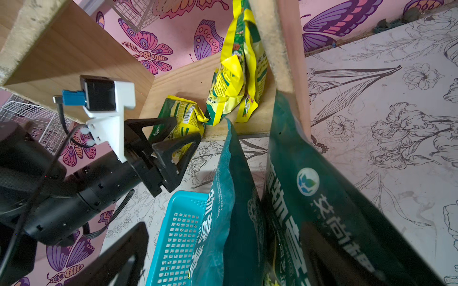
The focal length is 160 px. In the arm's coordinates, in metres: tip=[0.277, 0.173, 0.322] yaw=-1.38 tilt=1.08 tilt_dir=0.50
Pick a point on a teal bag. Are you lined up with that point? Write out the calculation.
Teal bag: pixel (229, 249)
Spot straight below the gripper: (271, 236)
Offset right in the image ~ -0.014 m
Offset up in the image ~ -0.010 m
Image right, in the arm's axes = (cos(yaw), sin(yaw)) = (cos(-1.38), sin(-1.38)) = (0.190, -0.982)
Image up, in the arm's axes = (-sin(yaw), cos(yaw)) = (0.982, 0.190)
Move = offset right * image right + offset up * image up = -0.014 * (0.190, -0.982) + (-0.010) * (0.982, 0.190) = (-0.012, 0.012) m
New position = tip + move = (0.277, 0.173) + (-0.012, 0.012) = (0.265, 0.185) m
Length of the move = sqrt((-0.012)**2 + 0.012**2) = 0.017 m
Lined up (within 0.02 m)? 0.017 < 0.02, so yes
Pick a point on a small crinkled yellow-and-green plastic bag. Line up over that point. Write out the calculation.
Small crinkled yellow-and-green plastic bag: pixel (226, 93)
Spot straight below the gripper: (271, 236)
Offset right in the image ~ -0.015 m
Offset up in the image ~ 0.136 m
Image right, in the arm's axes = (cos(yaw), sin(yaw)) = (cos(-1.38), sin(-1.38)) = (0.190, -0.982)
Image up, in the arm's axes = (-sin(yaw), cos(yaw)) = (0.982, 0.190)
Move = offset right * image right + offset up * image up = -0.015 * (0.190, -0.982) + 0.136 * (0.982, 0.190) = (0.131, 0.041) m
New position = tip + move = (0.277, 0.173) + (0.131, 0.041) = (0.408, 0.214) m
Length of the move = sqrt(0.131**2 + 0.041**2) = 0.137 m
Already lined up (within 0.02 m)? 0.137 >= 0.02, so no
